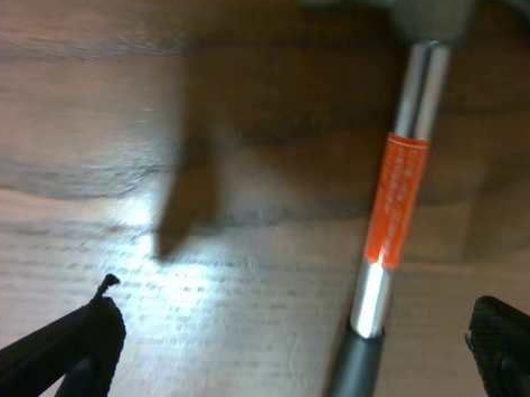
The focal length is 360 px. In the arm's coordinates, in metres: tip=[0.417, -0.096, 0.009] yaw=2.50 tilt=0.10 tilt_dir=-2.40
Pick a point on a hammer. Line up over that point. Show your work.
Hammer: at (432, 18)
Going straight down, the gripper lands at: (291, 284)
Error right in the image ≈ 0.029 m
Error up in the image ≈ 0.074 m
Image right, in the arm's axes = (cos(yaw), sin(yaw)) = (cos(2.50), sin(2.50)) = (-0.801, 0.598)
Image up, in the arm's axes = (-sin(yaw), cos(yaw)) = (-0.598, -0.801)
Move = error right · image right + error up · image up = 0.029 · (-0.801, 0.598) + 0.074 · (-0.598, -0.801) = (-0.067, -0.042) m
Target = tip + move = (0.417, -0.096) + (-0.067, -0.042) = (0.350, -0.138) m
Distance to move = √((-0.067)² + (-0.042)²) = 0.079 m
Lined up already (within 0.02 m)? 0.079 ≥ 0.02, so no
